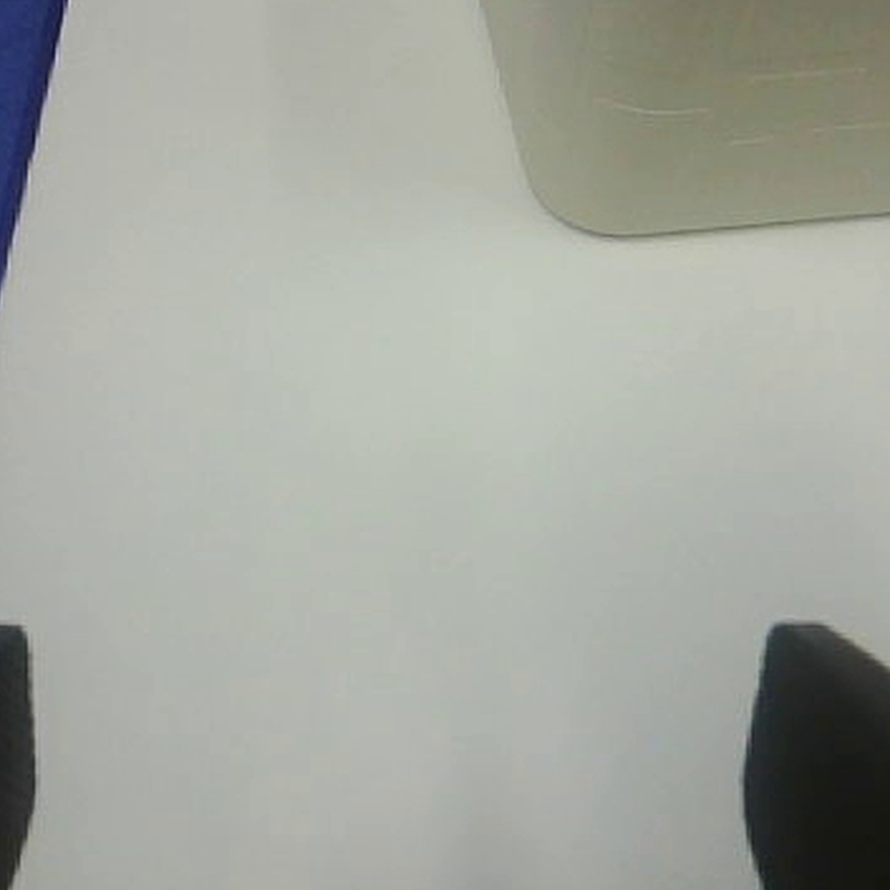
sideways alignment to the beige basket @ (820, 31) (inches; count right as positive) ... +4.3
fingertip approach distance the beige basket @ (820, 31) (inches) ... 8.5
